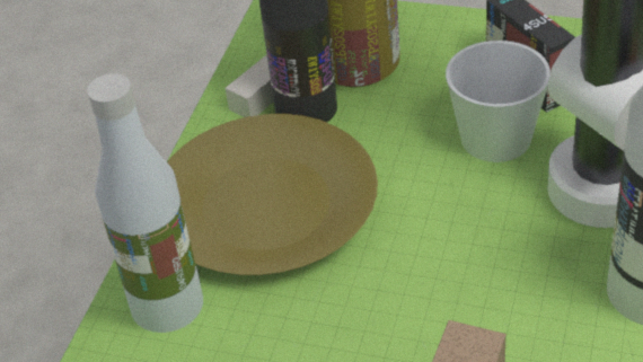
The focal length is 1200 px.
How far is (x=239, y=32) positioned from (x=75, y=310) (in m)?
0.91

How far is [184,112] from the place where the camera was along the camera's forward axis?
7.706 ft

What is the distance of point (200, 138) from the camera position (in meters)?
1.10

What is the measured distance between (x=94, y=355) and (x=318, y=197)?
0.785ft

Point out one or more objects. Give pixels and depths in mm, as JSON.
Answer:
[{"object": "bottle", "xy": [296, 21], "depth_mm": 1037}, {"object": "plate", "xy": [272, 192], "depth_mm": 1061}, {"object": "cup", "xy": [496, 84], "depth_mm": 1092}]

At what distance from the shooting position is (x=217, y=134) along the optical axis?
110.1 cm

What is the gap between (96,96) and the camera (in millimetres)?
817

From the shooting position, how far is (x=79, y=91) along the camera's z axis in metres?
2.42

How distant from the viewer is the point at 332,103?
1121 millimetres

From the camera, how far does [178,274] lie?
0.93 metres

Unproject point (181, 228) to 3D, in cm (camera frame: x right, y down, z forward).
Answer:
(-10.6, 3.6, 90.7)

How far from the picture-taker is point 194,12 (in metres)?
2.58

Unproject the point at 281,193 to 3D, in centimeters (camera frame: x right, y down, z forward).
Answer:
(-3.5, 1.1, 105.9)
